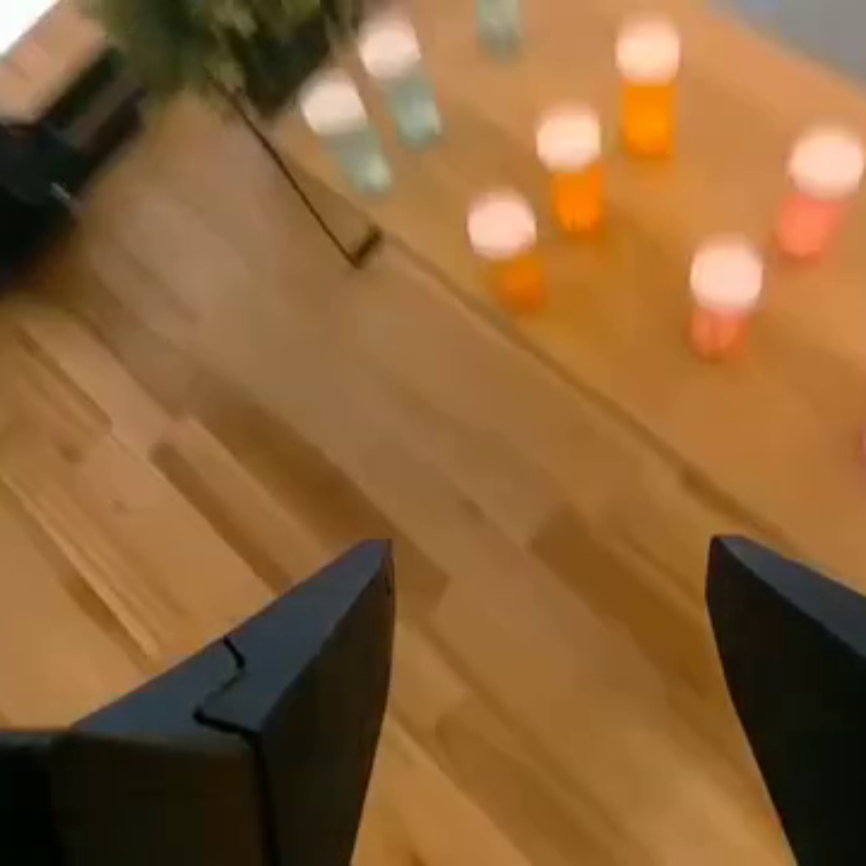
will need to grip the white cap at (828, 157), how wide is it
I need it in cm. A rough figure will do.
That'd be about 3 cm.
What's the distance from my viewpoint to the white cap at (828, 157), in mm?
About 299 mm from the camera.
